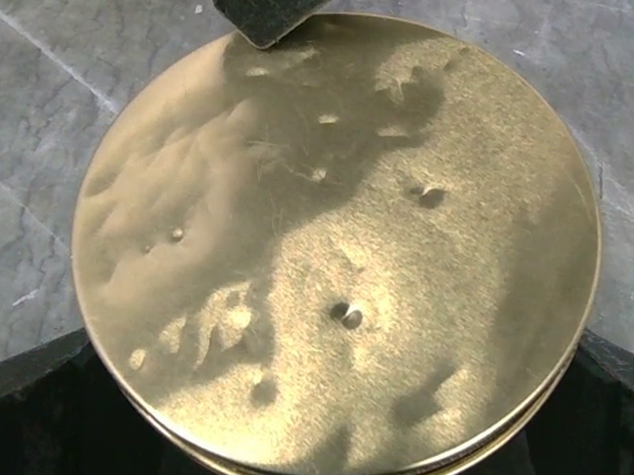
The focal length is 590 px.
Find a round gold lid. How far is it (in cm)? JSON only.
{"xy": [339, 225], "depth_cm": 8.8}
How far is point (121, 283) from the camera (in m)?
0.08
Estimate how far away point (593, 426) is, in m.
0.09
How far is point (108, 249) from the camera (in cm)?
8.6
